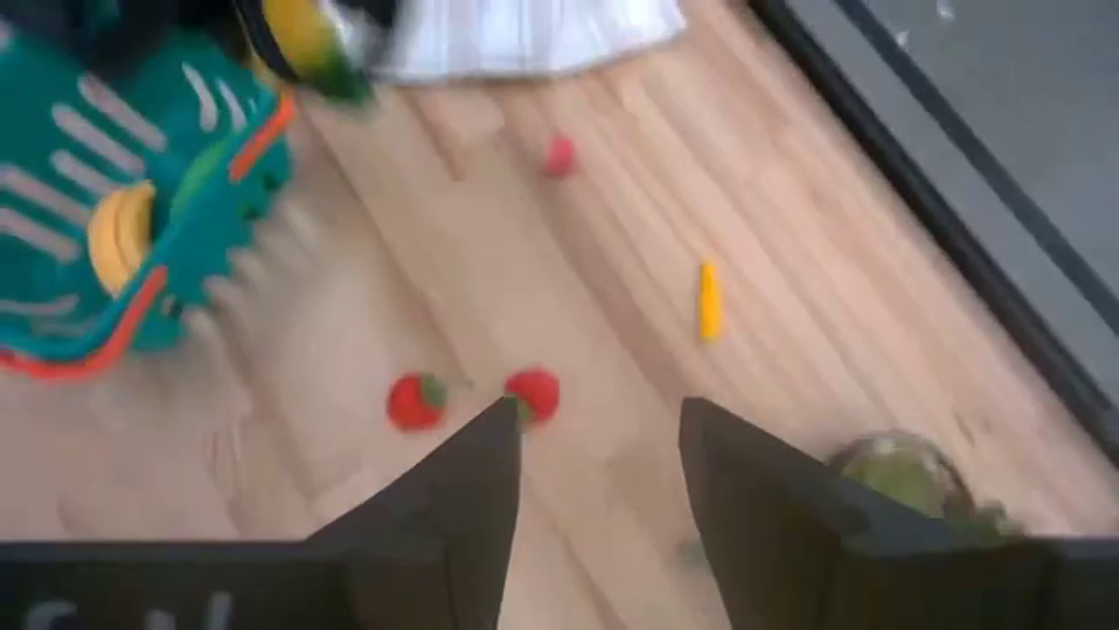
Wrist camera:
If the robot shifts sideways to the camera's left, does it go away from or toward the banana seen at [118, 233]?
Toward.
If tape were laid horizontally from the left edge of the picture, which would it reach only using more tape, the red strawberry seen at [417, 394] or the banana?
The red strawberry.
